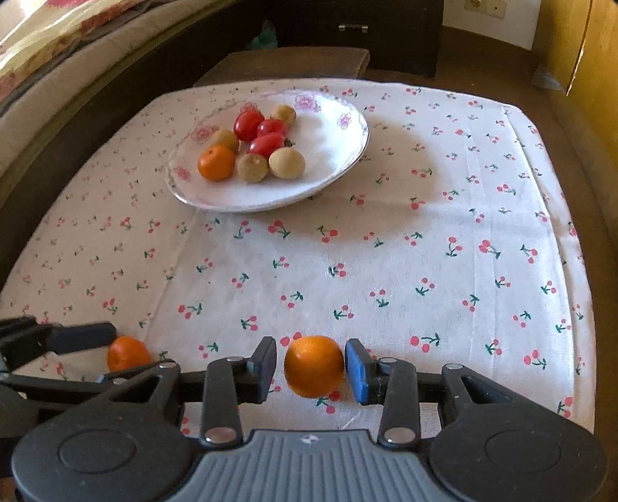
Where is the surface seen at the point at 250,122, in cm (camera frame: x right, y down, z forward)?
(-5.8, -12.9, 28.2)

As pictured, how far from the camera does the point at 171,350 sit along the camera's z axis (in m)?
0.188

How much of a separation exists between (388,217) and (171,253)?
0.177 meters

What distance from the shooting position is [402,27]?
0.721 metres

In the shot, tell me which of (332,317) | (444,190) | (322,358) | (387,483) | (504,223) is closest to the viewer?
(387,483)

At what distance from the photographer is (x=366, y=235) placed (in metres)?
0.222

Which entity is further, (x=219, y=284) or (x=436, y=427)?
(x=219, y=284)

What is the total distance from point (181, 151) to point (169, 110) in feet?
0.638

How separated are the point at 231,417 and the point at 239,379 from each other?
0.034 metres

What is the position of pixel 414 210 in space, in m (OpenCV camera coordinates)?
(0.083, -0.033, 0.229)

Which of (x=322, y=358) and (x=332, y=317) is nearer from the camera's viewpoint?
(x=322, y=358)

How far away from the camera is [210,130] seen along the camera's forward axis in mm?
297

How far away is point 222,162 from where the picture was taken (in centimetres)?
25.1

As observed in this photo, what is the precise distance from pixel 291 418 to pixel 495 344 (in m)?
0.137

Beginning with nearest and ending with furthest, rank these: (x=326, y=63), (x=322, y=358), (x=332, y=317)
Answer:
(x=322, y=358)
(x=332, y=317)
(x=326, y=63)

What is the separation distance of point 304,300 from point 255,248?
2.26 inches

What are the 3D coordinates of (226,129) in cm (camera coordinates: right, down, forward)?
(-8.0, -12.1, 27.8)

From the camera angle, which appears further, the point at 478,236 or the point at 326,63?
the point at 326,63

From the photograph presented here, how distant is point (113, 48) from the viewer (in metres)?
0.350

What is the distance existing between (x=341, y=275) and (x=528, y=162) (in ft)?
0.781

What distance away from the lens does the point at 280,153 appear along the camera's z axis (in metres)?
0.242

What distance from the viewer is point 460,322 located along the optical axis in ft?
0.578

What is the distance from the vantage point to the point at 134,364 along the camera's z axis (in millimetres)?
163
